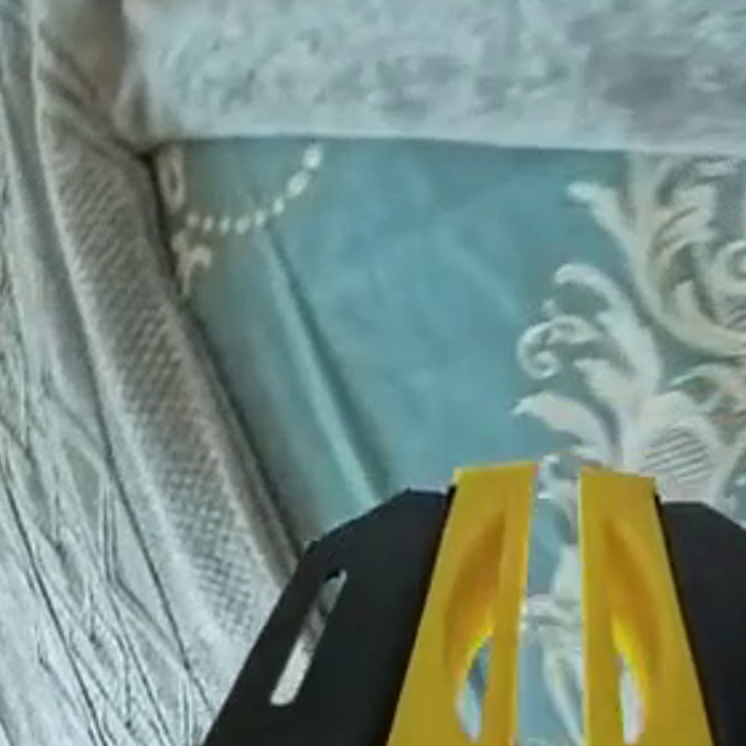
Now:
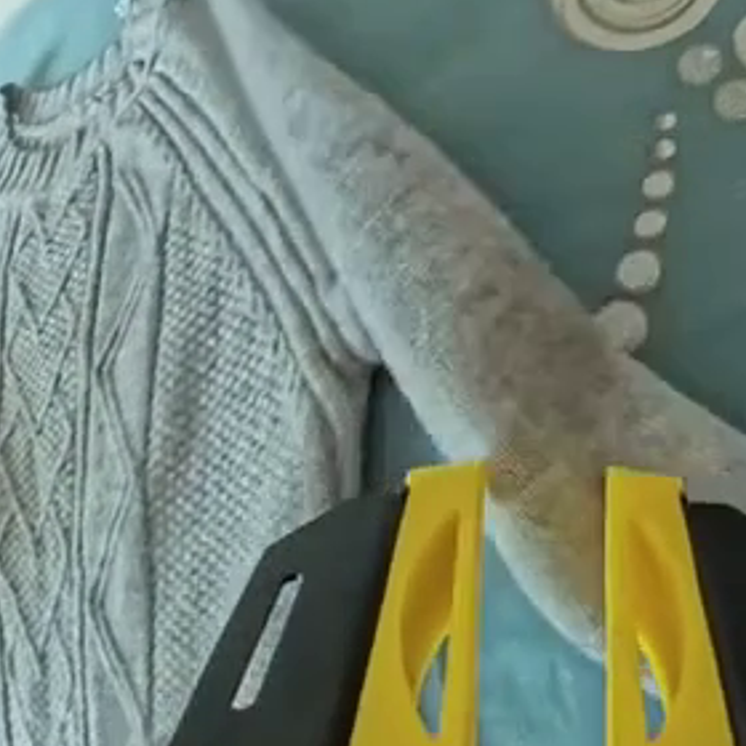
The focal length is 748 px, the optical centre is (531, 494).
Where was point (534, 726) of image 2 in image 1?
[367, 328]
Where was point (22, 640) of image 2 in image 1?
[11, 446]
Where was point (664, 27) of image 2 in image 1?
out of view
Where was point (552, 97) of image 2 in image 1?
out of view
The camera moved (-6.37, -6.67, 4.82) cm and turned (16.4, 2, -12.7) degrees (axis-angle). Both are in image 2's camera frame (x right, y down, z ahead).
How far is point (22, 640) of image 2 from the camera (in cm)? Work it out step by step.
Same point in image 1: (11, 446)
Lens distortion: too large to triangulate
Depth by eye: about 33.6 cm
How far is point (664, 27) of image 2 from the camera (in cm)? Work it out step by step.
Same point in image 1: out of view, so can't triangulate
Depth by eye: about 21.9 cm
